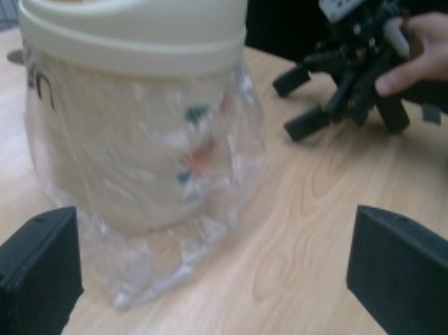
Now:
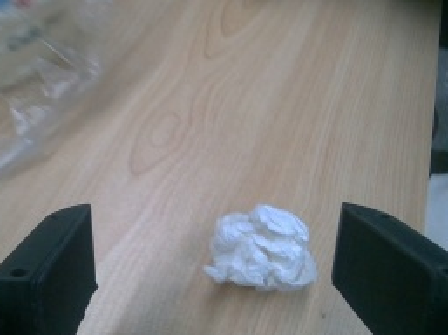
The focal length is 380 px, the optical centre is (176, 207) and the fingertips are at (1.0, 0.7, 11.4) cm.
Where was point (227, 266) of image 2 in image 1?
out of view
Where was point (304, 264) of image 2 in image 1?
out of view
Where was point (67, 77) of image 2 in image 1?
[218, 228]
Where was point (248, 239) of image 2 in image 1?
out of view
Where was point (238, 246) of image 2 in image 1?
out of view
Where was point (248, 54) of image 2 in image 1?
[333, 214]
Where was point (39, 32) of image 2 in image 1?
[204, 197]
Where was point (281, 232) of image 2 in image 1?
out of view
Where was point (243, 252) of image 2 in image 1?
out of view
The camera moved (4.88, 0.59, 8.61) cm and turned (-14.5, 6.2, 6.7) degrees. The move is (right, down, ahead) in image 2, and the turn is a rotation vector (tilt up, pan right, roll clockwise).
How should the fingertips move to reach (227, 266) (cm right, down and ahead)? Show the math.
In image 1: out of view, so can't triangulate
Depth by eye ≈ 14.1 cm
Right of the camera = (x − centre x) × depth ÷ focal length = (227 − 176) × 14.1 ÷ 380 = 1.9 cm
Down from the camera = (y − centre y) × depth ÷ focal length = (266 − 207) × 14.1 ÷ 380 = 2.2 cm
Offset = (right, down, depth) − fingertips = (1.9, 2.2, 14.1) − (1.0, 0.7, 11.4) = (0.9, 1.5, 2.7) cm
Between the fingers? no
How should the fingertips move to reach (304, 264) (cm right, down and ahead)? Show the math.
In image 1: out of view, so can't triangulate
Depth by eye ≈ 14.6 cm
Right of the camera = (x − centre x) × depth ÷ focal length = (304 − 176) × 14.6 ÷ 380 = 4.9 cm
Down from the camera = (y − centre y) × depth ÷ focal length = (264 − 207) × 14.6 ÷ 380 = 2.2 cm
Offset = (right, down, depth) − fingertips = (4.9, 2.2, 14.6) − (1.0, 0.7, 11.4) = (3.9, 1.5, 3.2) cm
Between the fingers? no
